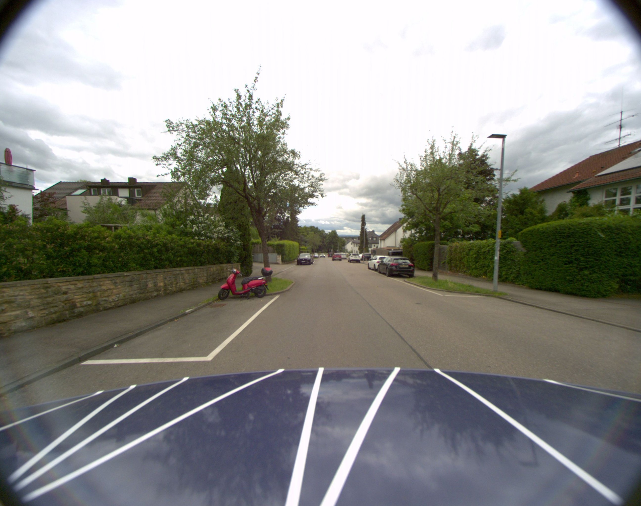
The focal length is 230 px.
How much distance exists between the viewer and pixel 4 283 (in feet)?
13.6

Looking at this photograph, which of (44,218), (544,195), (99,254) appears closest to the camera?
(99,254)

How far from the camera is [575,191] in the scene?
48.7 ft

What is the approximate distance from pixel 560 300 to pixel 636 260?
2.24 metres

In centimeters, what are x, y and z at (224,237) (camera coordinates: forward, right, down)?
(1499, -648, -122)

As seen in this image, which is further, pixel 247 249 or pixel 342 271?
pixel 342 271

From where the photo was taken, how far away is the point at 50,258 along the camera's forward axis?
4.94 metres

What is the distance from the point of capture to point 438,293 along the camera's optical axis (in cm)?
972

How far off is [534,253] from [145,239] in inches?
577

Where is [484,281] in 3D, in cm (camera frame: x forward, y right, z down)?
(1304, 941, 152)

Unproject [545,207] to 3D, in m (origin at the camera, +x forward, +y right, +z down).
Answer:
(16.29, 16.21, -3.49)

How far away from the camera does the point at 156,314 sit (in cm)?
615

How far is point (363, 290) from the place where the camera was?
1086 cm

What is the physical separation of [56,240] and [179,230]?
316 inches

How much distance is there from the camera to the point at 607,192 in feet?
45.1

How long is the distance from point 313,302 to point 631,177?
61.2 ft

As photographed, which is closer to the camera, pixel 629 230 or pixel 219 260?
pixel 629 230

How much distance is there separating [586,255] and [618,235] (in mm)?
906

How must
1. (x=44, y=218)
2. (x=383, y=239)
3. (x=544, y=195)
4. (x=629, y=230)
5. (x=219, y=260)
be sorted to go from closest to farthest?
(x=629, y=230)
(x=219, y=260)
(x=544, y=195)
(x=44, y=218)
(x=383, y=239)

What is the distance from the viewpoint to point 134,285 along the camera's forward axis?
21.9 feet

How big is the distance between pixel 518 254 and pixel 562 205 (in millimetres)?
12322

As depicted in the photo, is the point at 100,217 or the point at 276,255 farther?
the point at 276,255

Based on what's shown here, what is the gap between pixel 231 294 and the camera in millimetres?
7672
